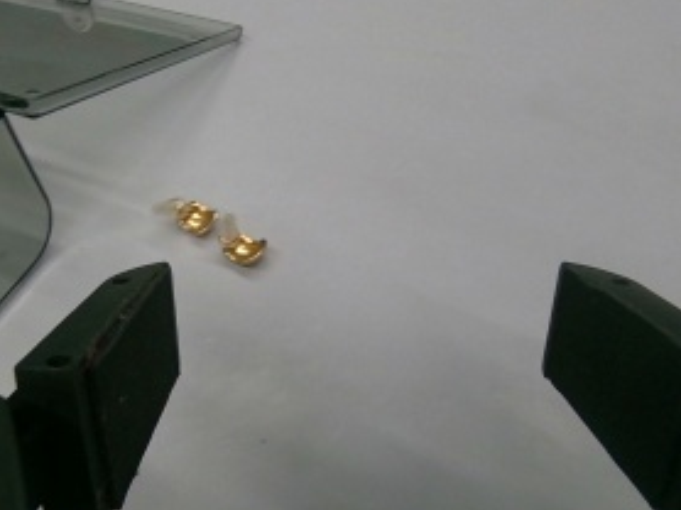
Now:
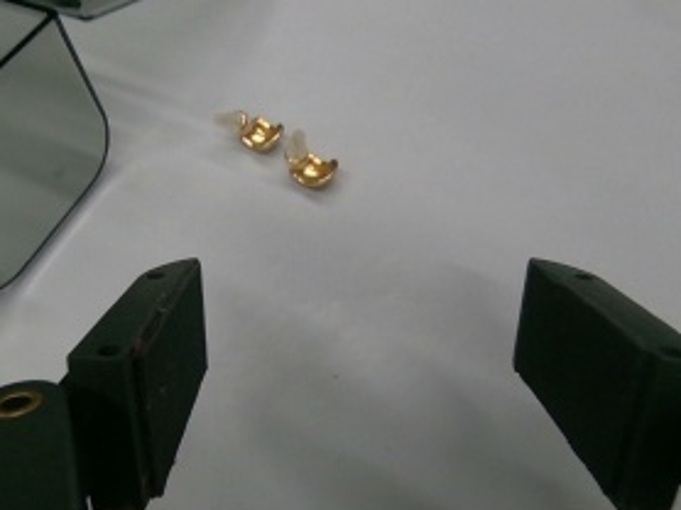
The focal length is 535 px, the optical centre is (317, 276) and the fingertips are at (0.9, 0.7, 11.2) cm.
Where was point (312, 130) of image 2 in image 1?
[243, 213]
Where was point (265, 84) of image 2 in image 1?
[202, 173]
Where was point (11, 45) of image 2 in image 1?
out of view
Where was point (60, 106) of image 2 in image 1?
[5, 193]
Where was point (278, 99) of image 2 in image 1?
[213, 185]
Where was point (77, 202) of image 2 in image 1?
[18, 281]
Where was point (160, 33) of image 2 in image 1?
[104, 127]
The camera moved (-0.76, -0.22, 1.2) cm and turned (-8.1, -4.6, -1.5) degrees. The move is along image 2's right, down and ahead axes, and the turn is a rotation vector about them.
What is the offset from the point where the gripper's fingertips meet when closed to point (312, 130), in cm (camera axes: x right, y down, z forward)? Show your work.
Match in image 1: (243, 213)
Lens distortion: small
Without the rotation = (243, 213) rotated by (8.1, 4.6, 1.5) degrees = (288, 134)
Shift in x = 288 − 312 = -24 px
Pixels from centre = 288 − 317 = -29 px
Depth = (focal length × move right − pixels from centre × move ahead) / shift = (535 × (-0.76) − (-29) × 1.2) / (-24) = (-406.6 − (-34.8)) / (-24) = -371.8 / (-24) = 15.5 cm
Right of the camera = (x − centre x) × depth / focal length = (312 − 317) × 15.5 / 535 = -0.1 cm
Down from the camera = (y − centre y) × depth / focal length = (130 − 276) × 15.5 / 535 = -4.2 cm
From the fingertips = (right, down, depth) − fingertips = (-0.1, -4.2, 15.5) − (0.9, 0.7, 11.2) = (-1.0, -4.9, 4.3) cm
Between the fingers? no
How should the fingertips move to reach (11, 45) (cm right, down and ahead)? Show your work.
Match in image 1: out of view, so can't triangulate
Depth ≈ 17.9 cm
Right of the camera ≈ -10.4 cm
Down from the camera ≈ -7.8 cm
From the fingertips = (right, down, depth) − fingertips = (-10.4, -7.8, 17.9) − (0.9, 0.7, 11.2) = (-11.3, -8.5, 6.7) cm
Between the fingers? no
